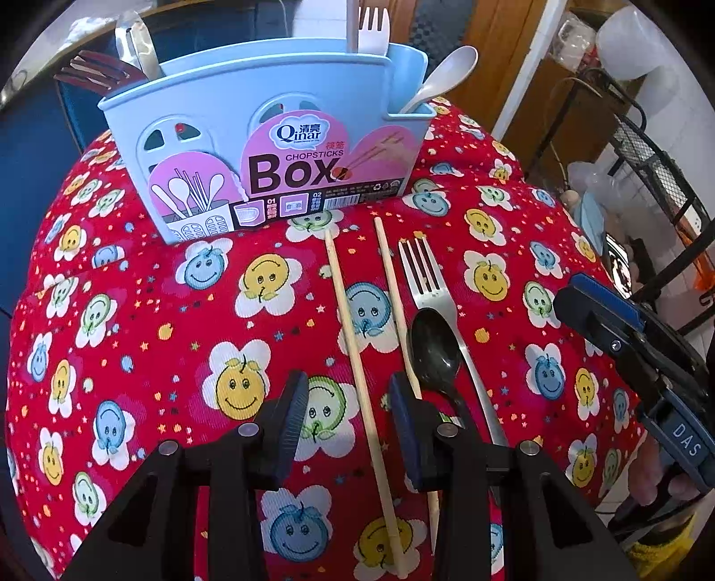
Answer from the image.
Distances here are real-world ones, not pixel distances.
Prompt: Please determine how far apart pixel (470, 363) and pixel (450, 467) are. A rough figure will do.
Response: 0.08 m

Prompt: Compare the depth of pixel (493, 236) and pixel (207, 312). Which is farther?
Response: Pixel (493, 236)

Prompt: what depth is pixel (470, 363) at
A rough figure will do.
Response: 0.13 m

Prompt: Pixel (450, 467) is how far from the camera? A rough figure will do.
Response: 0.06 m

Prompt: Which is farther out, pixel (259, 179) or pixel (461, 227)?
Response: Pixel (461, 227)

